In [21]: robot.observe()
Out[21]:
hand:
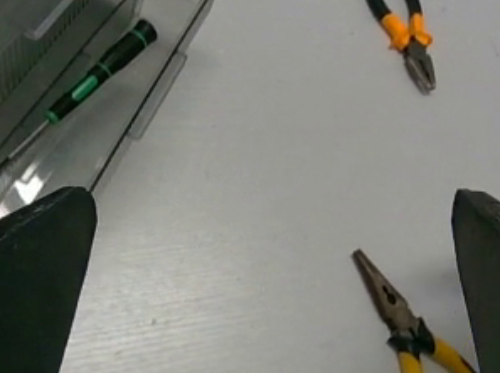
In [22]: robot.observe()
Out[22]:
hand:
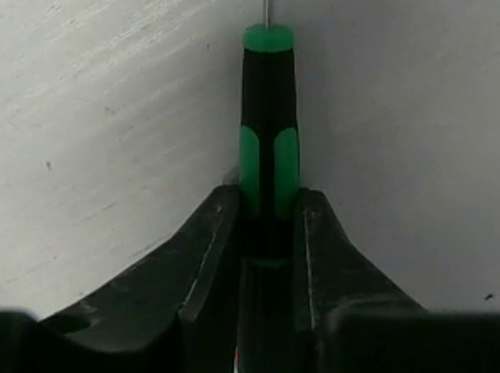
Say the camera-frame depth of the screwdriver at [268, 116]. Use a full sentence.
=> The screwdriver at [268, 116] has a depth from the camera of 13.1 centimeters.
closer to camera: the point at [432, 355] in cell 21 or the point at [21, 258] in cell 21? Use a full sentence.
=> Comparing how far the point at [432, 355] in cell 21 and the point at [21, 258] in cell 21 are from the camera, the nearer is the point at [21, 258] in cell 21.
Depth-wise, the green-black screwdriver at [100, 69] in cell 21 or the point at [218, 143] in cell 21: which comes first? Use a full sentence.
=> Of the two, the green-black screwdriver at [100, 69] in cell 21 and the point at [218, 143] in cell 21, the one nearest the camera is the green-black screwdriver at [100, 69] in cell 21.
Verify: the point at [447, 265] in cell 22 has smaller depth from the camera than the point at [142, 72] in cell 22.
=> No.
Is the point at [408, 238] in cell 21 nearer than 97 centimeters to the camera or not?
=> Yes.
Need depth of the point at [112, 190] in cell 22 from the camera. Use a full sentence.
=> The depth of the point at [112, 190] in cell 22 is 15.0 centimeters.
